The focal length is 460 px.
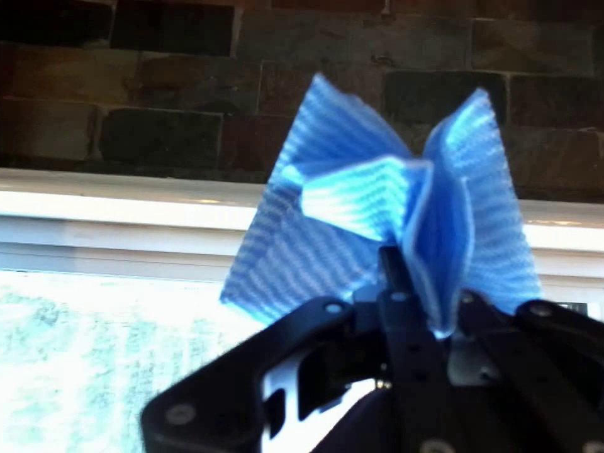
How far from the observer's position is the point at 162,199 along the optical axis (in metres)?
0.333

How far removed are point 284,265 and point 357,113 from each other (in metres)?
0.059

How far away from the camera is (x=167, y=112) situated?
370 millimetres

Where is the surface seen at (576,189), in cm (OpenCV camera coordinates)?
(21.4, -2.9, 35.4)

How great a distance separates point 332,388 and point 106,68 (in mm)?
350

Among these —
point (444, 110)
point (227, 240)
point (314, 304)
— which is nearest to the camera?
point (314, 304)

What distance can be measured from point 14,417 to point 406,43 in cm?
49.8

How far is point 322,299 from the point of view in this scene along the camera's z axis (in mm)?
121

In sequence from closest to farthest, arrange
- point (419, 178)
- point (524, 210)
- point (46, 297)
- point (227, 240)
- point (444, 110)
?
point (419, 178), point (524, 210), point (444, 110), point (227, 240), point (46, 297)

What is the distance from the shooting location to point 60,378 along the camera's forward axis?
1.494 feet

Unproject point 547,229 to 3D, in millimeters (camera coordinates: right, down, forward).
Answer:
(184, 3, 339)

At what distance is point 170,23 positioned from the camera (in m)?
0.386

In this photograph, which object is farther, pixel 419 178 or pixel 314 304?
pixel 419 178

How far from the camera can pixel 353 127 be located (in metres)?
0.160

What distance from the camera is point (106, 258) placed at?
43.7cm

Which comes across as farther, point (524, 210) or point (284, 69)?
point (284, 69)

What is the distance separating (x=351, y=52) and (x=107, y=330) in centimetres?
34.7

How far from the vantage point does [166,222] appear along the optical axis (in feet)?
1.299

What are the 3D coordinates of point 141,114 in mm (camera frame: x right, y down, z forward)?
(-126, -89, 370)

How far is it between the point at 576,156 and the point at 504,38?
115mm

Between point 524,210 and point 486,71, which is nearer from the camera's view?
point 524,210

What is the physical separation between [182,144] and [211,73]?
0.064 meters

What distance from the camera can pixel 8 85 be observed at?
1.236 ft
